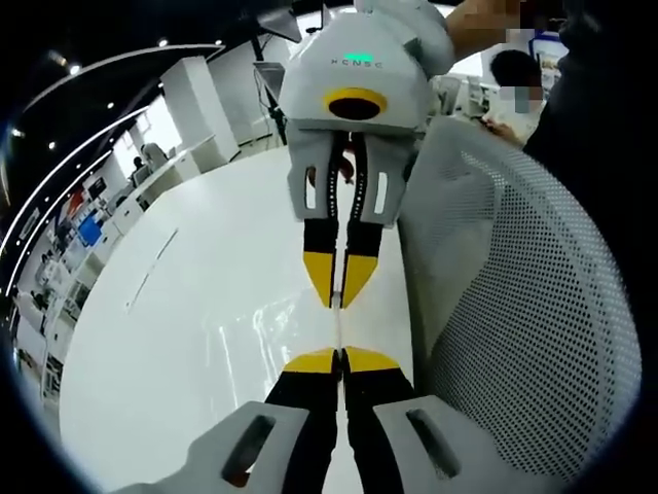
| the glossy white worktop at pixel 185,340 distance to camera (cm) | 25.1 |
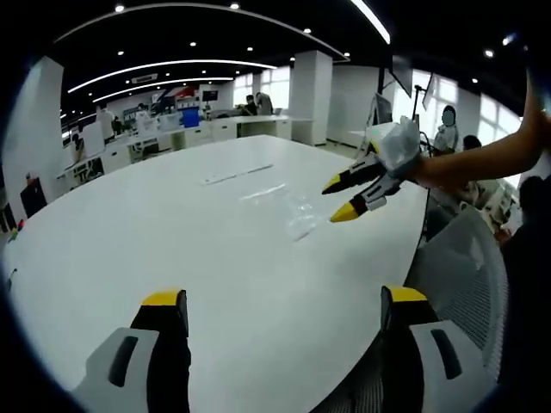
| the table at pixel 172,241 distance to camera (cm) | 32.7 |
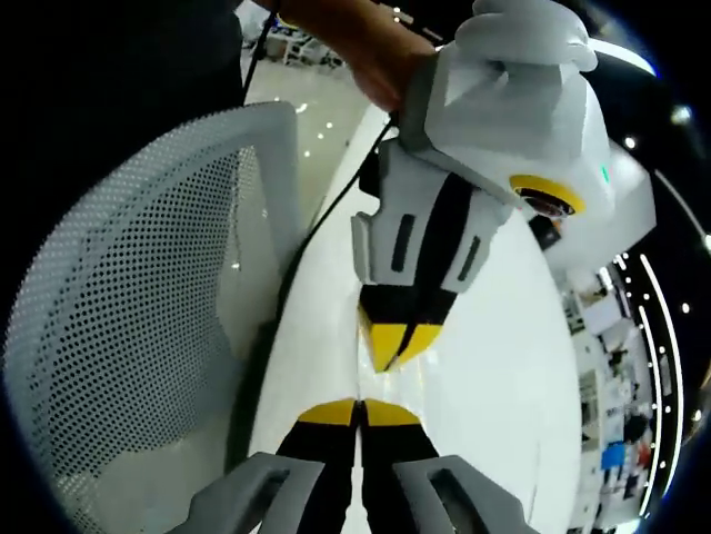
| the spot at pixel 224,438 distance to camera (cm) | 14.4 |
